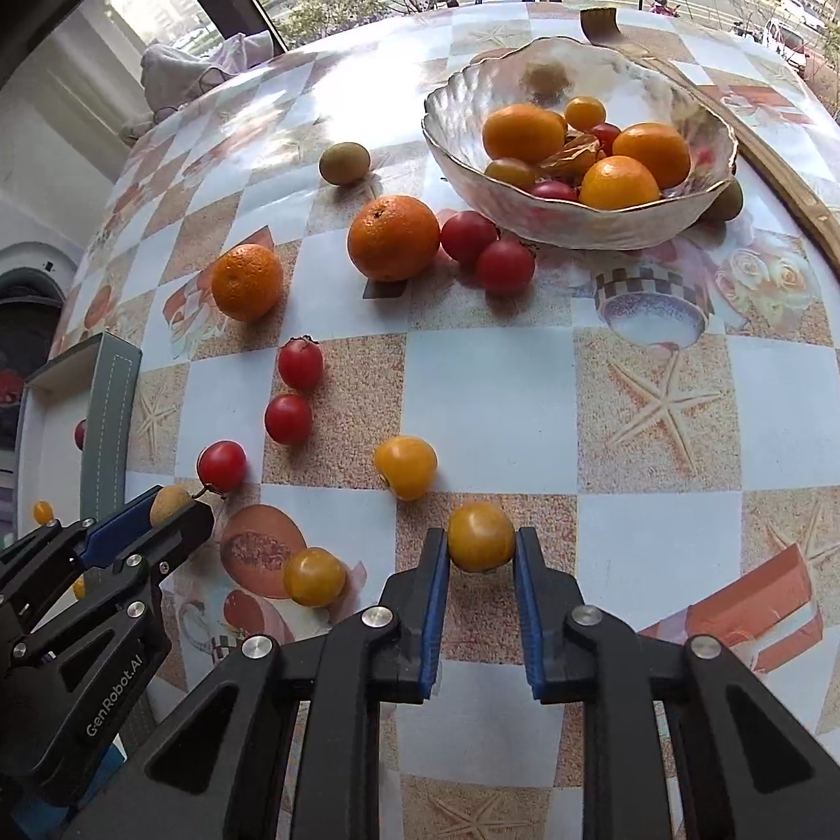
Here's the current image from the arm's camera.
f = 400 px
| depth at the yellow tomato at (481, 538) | 11.3 centimeters. |
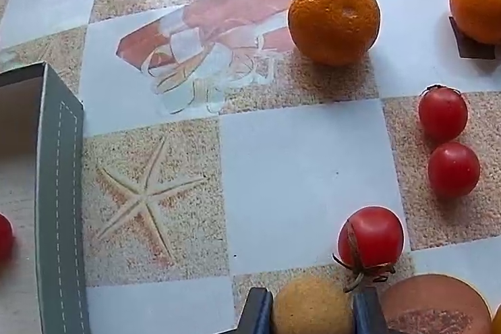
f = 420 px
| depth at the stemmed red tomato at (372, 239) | 13.5 centimeters. |
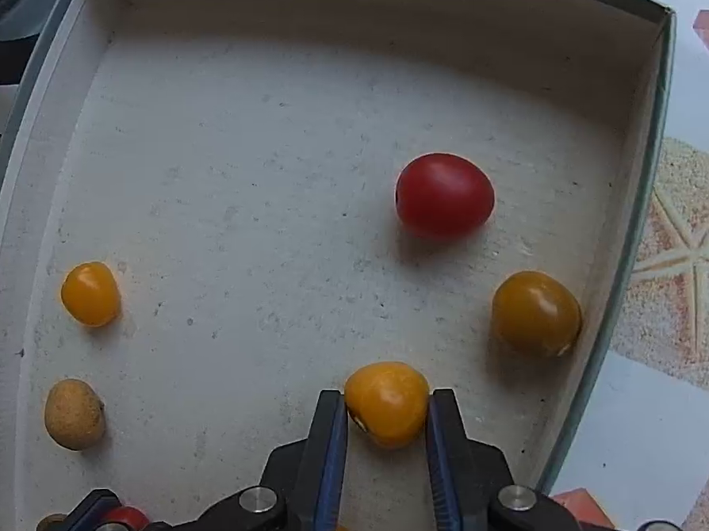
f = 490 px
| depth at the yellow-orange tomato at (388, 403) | 11.5 centimeters. |
